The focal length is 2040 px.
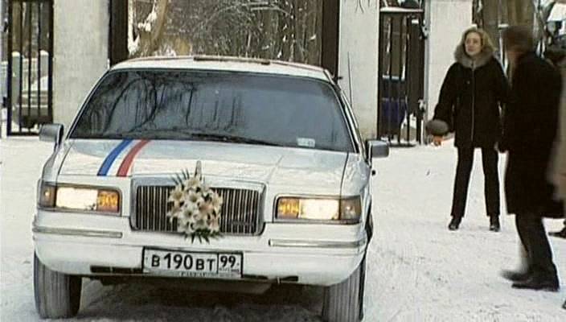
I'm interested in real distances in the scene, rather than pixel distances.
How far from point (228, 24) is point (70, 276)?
3904 centimetres

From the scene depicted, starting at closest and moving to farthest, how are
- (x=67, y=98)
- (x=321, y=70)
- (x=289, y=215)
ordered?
(x=289, y=215) < (x=321, y=70) < (x=67, y=98)

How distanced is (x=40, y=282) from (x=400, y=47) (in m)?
27.9

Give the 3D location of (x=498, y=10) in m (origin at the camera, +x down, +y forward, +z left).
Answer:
(-4.18, 56.59, -5.99)

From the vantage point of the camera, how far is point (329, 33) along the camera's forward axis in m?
38.8

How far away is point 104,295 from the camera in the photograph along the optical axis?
1395 centimetres

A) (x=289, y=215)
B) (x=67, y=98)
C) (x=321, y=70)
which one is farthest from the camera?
(x=67, y=98)

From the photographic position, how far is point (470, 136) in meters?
19.8

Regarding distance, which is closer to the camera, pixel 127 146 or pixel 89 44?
pixel 127 146

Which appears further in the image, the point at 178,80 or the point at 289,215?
the point at 178,80

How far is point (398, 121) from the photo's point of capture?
40.1 meters

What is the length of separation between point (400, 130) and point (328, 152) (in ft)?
88.5

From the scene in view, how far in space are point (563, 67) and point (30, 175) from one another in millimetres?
15607

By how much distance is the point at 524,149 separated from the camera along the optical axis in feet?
48.3

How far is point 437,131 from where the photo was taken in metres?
17.9

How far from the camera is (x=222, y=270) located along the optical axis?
11.1m

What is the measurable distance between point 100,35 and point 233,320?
86.4 ft

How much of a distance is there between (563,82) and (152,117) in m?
2.70

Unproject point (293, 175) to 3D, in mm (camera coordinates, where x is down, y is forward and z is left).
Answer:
(84, 11586, -57)

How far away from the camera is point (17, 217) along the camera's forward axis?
20437 mm

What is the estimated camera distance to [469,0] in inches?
1582

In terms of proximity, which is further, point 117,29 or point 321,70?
point 117,29

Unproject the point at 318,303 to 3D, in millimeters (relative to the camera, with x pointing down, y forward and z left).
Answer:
(978, 13984, -245)
